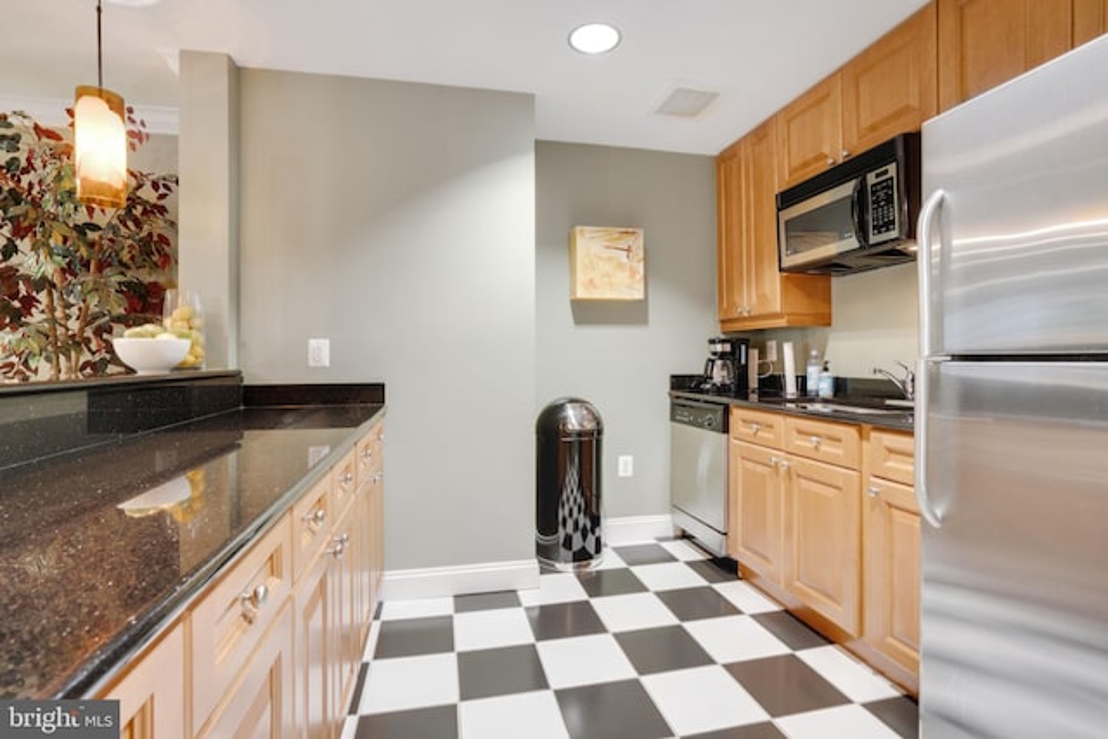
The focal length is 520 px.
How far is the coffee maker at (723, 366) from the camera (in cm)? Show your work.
Endpoints: (726, 336), (726, 394)
Actual size ≈ 33.9 cm
Size in pixels = 394 - 336 = 58 px
Depth = focal length × actual size / size in pixels = 520 × 33.9 / 58 = 303.9 cm
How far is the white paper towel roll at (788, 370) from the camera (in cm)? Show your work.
Endpoints: (787, 341), (791, 399)
Actual size ≈ 31.7 cm
Size in pixels = √((791 - 787)² + (399 - 341)²) = 58 px
Depth = focal length × actual size / size in pixels = 520 × 31.7 / 58 = 284.2 cm
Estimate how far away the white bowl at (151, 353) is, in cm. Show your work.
Endpoints: (113, 350), (190, 350)
Actual size ≈ 25.7 cm
Size in pixels = 190 - 113 = 77 px
Depth = focal length × actual size / size in pixels = 520 × 25.7 / 77 = 173.6 cm
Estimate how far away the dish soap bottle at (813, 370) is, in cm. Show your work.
Endpoints: (816, 349), (812, 398)
Actual size ≈ 26.2 cm
Size in pixels = √((816 - 812)² + (398 - 349)²) = 49 px
Depth = focal length × actual size / size in pixels = 520 × 26.2 / 49 = 278.0 cm
